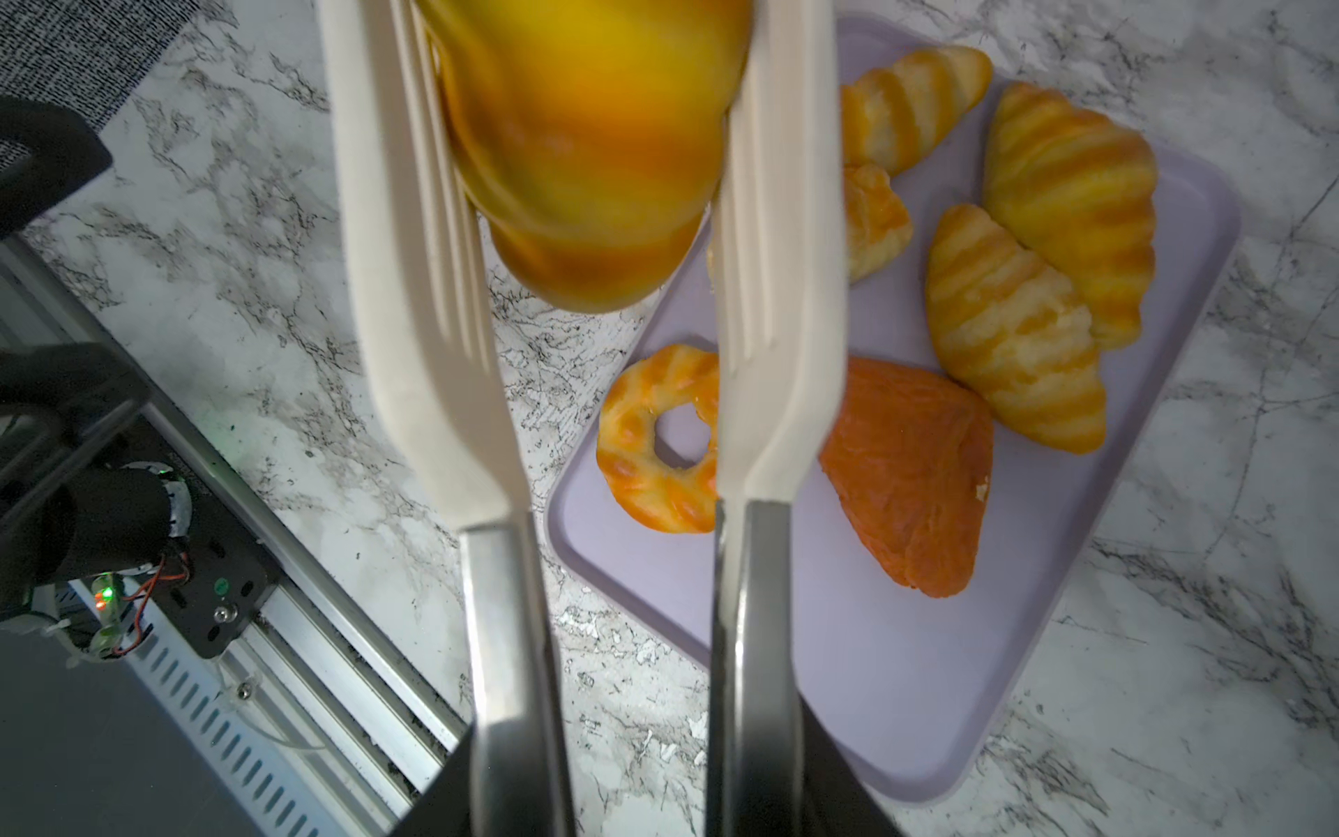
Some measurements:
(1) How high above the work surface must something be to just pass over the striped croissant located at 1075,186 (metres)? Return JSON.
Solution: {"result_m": 0.052}
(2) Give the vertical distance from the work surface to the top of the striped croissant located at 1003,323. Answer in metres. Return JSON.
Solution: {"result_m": 0.051}
